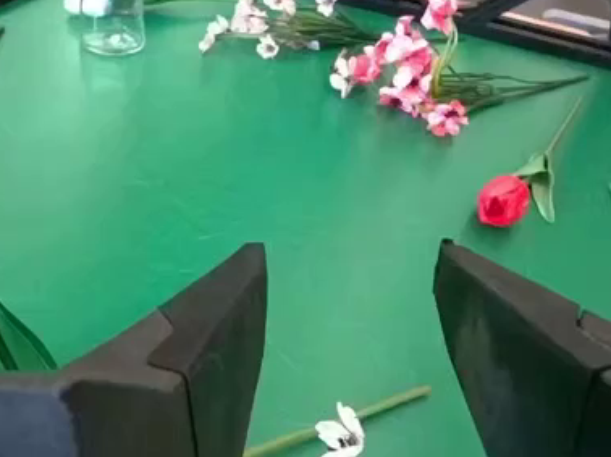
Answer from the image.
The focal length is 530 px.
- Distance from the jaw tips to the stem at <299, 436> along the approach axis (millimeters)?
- approx. 76 millimetres
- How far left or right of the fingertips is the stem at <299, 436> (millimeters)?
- 13 millimetres to the left
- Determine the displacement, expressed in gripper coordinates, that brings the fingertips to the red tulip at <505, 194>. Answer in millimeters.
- 123 millimetres to the right, 78 millimetres down, 231 millimetres forward
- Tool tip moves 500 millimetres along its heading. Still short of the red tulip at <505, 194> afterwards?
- no
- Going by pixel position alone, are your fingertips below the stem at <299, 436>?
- no
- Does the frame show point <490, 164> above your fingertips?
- yes
